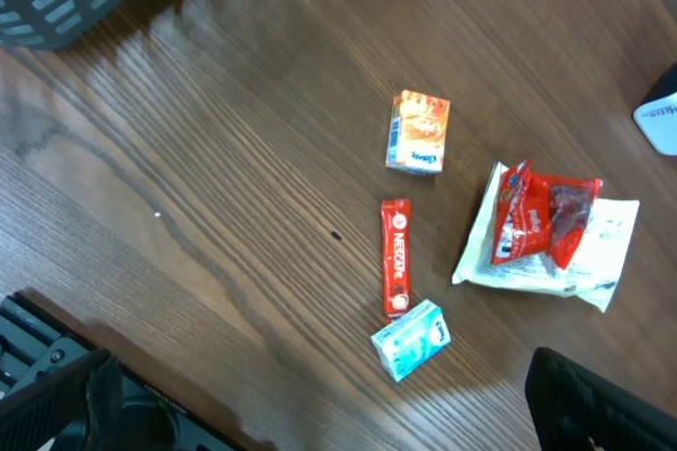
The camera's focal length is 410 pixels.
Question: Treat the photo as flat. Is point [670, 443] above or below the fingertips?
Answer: Below

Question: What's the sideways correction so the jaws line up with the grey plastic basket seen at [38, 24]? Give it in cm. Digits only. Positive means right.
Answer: -19.0

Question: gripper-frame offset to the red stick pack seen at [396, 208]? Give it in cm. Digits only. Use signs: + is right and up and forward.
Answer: [+7.4, -9.3, +30.9]

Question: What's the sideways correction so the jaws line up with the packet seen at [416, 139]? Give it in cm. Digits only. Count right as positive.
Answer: +9.0

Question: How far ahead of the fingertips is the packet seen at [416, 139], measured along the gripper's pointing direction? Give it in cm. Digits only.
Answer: 32.3

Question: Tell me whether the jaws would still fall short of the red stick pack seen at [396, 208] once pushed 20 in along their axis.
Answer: No

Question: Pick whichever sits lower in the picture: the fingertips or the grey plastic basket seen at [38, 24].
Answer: The fingertips

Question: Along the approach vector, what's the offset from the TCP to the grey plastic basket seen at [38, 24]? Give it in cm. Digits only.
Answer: 22.9

